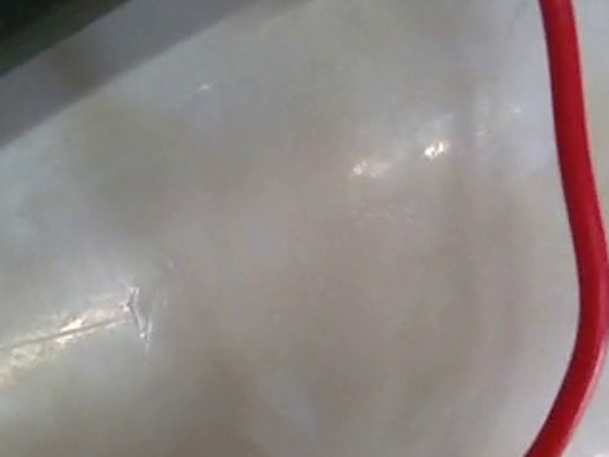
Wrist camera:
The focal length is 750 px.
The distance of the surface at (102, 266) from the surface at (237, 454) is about 2.8 cm.
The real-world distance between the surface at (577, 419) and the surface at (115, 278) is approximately 5.7 cm.
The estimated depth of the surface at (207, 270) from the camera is 9.0 cm.
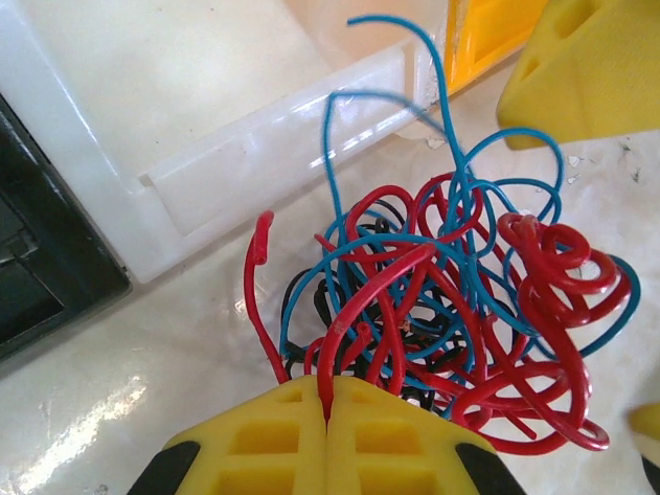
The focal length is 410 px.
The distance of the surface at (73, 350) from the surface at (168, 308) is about 3.0 cm.
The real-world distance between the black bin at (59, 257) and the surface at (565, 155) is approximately 22.1 cm.
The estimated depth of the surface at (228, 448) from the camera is 6.3 cm.
